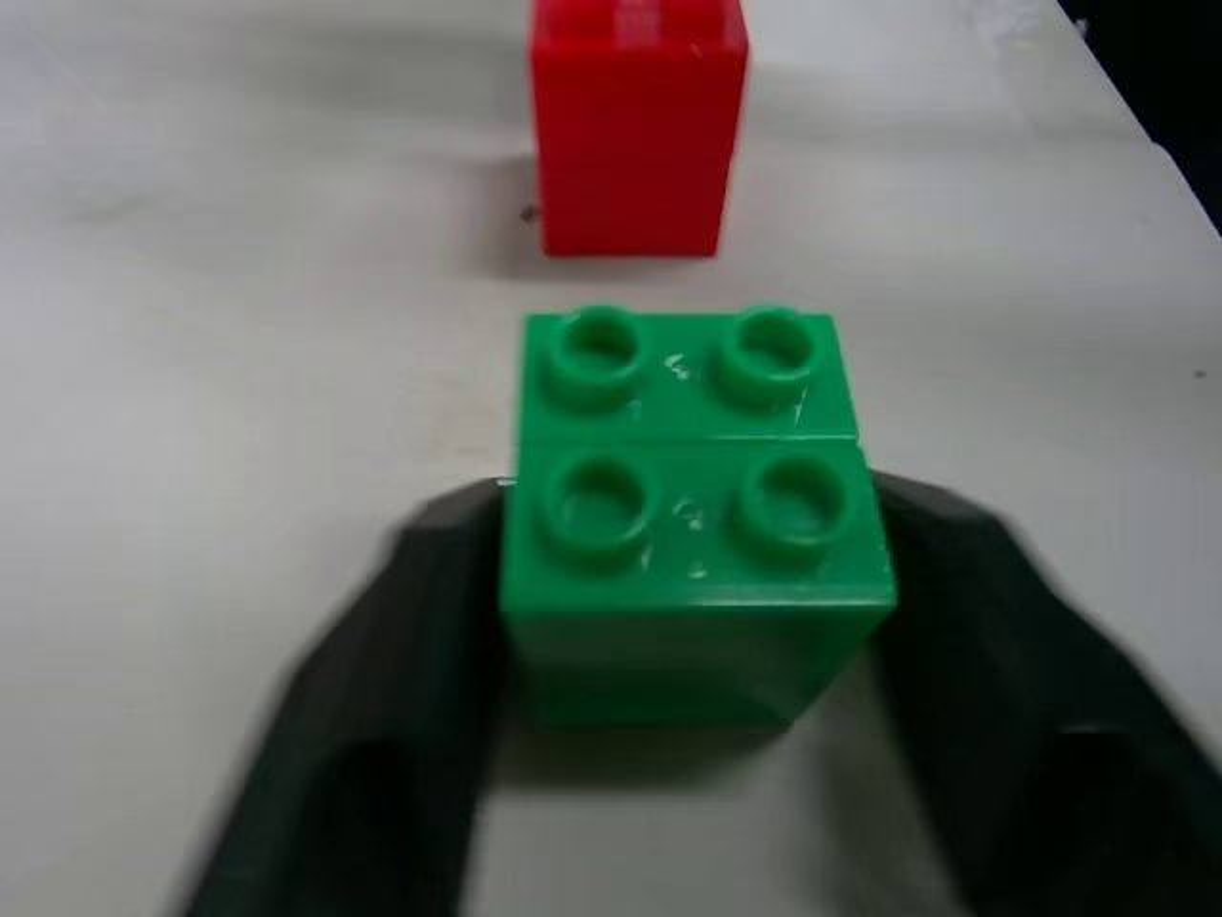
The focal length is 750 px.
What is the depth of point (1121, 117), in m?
0.166
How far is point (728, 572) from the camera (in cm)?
7.0
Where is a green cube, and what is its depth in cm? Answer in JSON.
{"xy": [697, 564], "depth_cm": 7.0}
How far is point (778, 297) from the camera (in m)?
0.132
